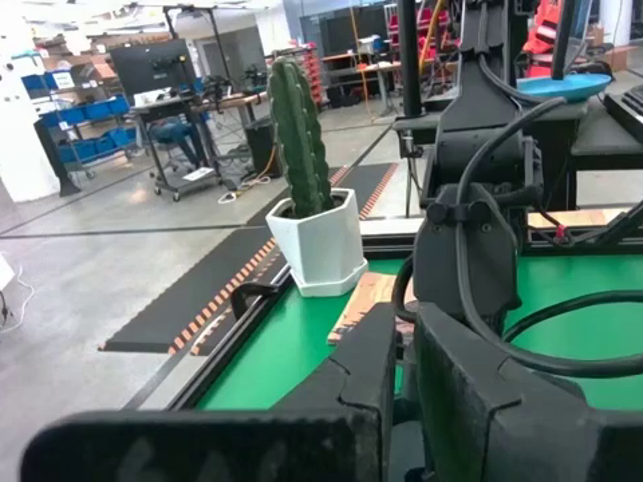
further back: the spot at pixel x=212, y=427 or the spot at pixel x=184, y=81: the spot at pixel x=184, y=81
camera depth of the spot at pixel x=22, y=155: 5.16m
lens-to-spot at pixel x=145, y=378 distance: 2.03m
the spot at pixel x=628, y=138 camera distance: 0.91m
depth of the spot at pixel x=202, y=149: 4.72m
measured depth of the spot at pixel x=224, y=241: 3.32m
